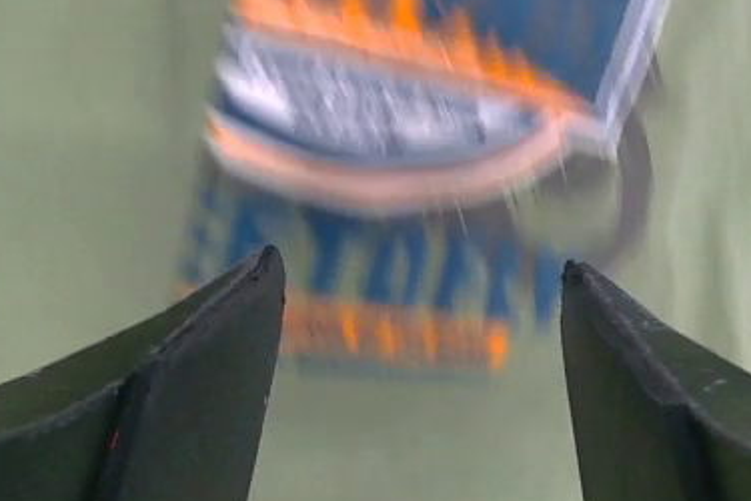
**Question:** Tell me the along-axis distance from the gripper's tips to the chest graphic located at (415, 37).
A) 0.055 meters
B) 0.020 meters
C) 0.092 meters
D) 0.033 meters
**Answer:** C

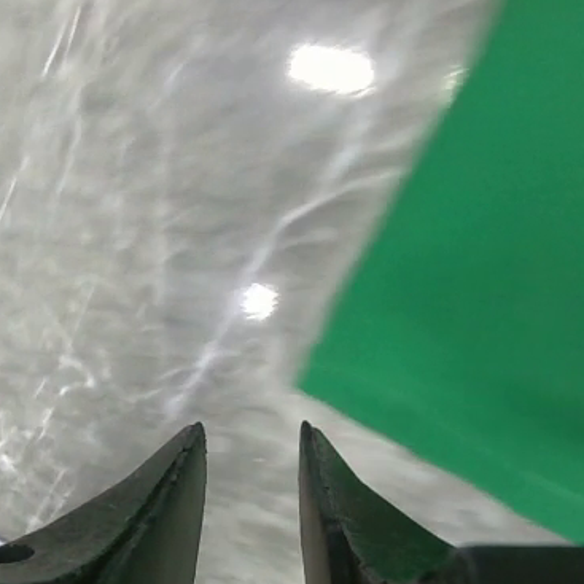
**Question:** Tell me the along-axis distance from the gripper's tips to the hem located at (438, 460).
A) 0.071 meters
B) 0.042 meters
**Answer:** B

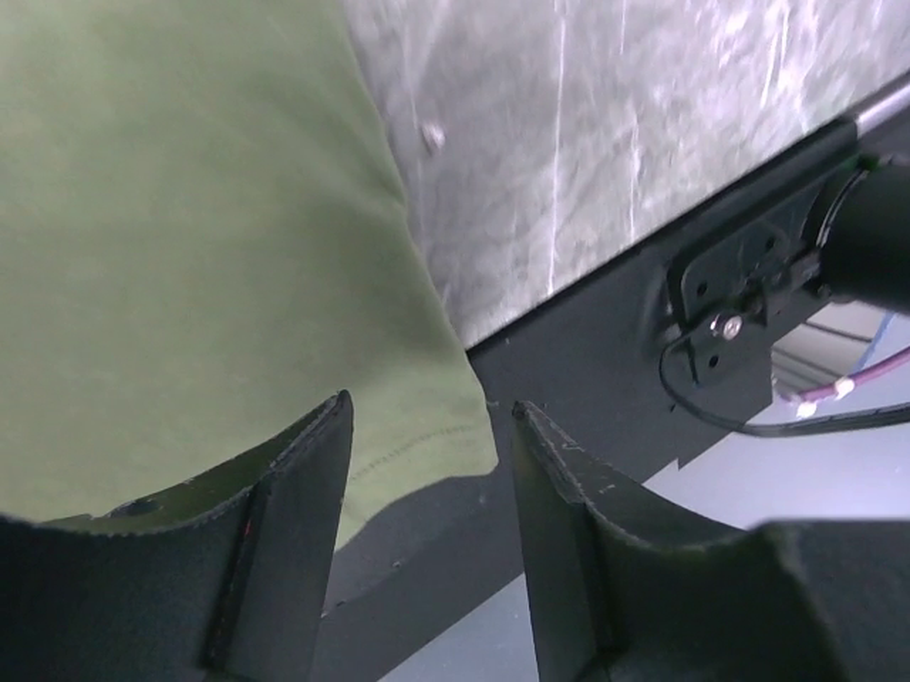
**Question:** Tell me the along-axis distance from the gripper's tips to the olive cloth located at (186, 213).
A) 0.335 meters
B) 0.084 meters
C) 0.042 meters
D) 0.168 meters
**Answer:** C

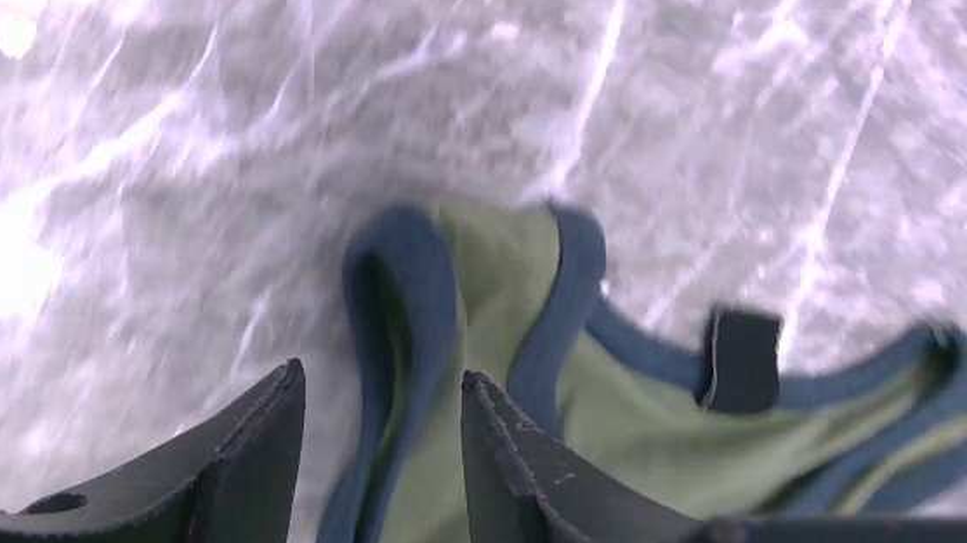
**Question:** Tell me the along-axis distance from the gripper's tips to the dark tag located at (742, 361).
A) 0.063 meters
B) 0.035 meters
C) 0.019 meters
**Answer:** A

